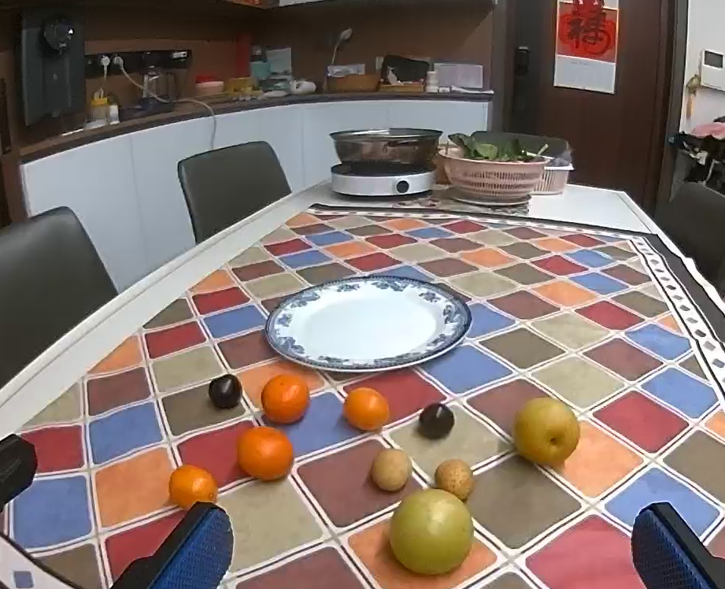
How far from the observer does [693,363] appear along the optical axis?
0.42 meters

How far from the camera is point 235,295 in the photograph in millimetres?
626

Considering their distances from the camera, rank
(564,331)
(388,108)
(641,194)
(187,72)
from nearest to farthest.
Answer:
(564,331) < (187,72) < (388,108) < (641,194)

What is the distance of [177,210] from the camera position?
148.4cm

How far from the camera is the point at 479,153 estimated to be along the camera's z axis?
1086 millimetres

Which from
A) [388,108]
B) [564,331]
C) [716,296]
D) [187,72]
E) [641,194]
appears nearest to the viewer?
[564,331]

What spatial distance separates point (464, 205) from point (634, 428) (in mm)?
740

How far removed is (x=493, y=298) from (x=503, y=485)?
12.24 inches

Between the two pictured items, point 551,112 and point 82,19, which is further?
point 551,112

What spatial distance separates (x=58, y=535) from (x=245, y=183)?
1.07 m

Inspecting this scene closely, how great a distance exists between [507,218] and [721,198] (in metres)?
0.46

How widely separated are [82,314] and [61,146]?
0.44 m

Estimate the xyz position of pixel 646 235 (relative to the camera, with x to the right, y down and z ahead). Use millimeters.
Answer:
(564, -137, 857)

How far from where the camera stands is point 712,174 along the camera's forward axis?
1772 millimetres

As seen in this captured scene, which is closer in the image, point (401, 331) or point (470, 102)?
point (401, 331)

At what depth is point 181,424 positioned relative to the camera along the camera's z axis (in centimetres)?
38.2

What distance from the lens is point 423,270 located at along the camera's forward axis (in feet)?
2.20

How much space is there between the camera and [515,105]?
7.837 ft

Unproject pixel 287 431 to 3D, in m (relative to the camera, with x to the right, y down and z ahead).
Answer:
(-0.061, 0.106, 0.369)

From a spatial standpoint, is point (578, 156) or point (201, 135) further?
point (578, 156)

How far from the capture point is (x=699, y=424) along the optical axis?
0.33 meters

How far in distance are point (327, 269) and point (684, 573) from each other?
0.64 metres

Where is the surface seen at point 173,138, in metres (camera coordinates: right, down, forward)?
(-0.608, -0.504, 1.416)
